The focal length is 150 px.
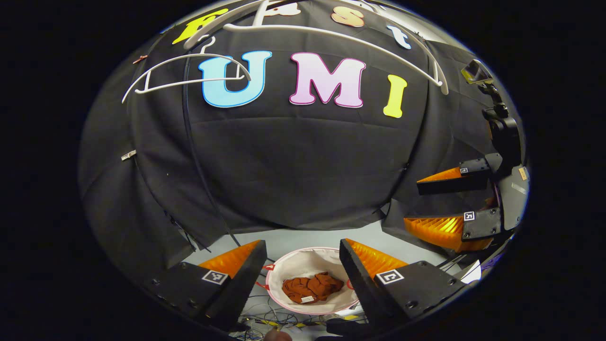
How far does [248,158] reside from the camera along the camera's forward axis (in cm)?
69.2

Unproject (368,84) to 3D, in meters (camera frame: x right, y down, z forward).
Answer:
(0.320, -0.490, 0.565)

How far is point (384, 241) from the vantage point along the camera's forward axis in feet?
3.310

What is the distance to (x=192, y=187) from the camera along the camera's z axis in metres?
0.742

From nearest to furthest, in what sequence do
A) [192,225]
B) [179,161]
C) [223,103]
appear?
1. [223,103]
2. [179,161]
3. [192,225]

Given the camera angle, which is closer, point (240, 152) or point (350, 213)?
point (240, 152)

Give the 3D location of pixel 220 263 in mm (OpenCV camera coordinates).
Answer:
(-71, 88, 94)

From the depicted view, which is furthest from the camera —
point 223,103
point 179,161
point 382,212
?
point 382,212

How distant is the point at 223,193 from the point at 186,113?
60.8cm

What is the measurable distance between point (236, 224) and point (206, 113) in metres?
0.876

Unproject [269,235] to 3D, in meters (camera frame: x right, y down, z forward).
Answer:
(-0.258, 0.555, 1.065)

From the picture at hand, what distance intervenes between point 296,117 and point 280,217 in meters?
0.720

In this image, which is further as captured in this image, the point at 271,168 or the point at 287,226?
the point at 287,226

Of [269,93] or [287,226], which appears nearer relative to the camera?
[269,93]

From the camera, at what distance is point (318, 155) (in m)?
0.735

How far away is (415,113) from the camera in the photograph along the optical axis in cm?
66.1

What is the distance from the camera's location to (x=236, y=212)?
35.56 inches

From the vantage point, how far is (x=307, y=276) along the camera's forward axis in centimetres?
62.8

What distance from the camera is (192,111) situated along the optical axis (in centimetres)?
50.4

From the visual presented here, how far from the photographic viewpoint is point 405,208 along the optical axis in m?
0.927

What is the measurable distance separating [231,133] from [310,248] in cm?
64.7

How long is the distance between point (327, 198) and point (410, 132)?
719 millimetres

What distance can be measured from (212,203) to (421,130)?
123.8 cm
